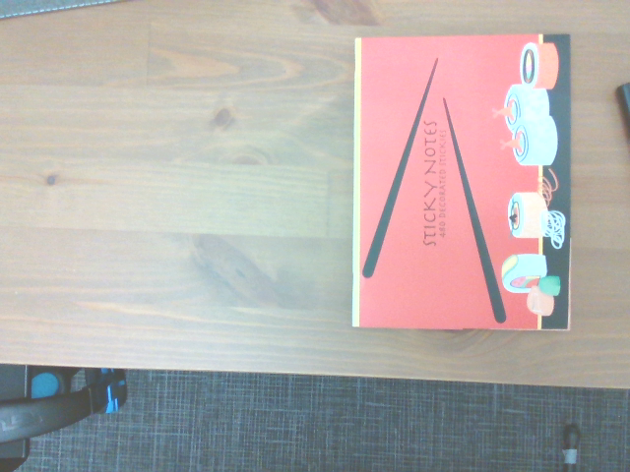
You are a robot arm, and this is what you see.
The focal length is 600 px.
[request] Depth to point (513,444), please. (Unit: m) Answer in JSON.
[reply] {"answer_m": 1.066}
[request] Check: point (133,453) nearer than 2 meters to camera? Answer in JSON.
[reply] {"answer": true}
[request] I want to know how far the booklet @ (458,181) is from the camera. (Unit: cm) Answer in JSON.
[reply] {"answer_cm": 36.3}
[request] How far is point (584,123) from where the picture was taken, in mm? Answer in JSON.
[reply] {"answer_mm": 371}
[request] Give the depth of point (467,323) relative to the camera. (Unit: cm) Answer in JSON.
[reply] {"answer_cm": 35.9}
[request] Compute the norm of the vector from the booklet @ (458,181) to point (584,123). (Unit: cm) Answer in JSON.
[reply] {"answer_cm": 8.7}
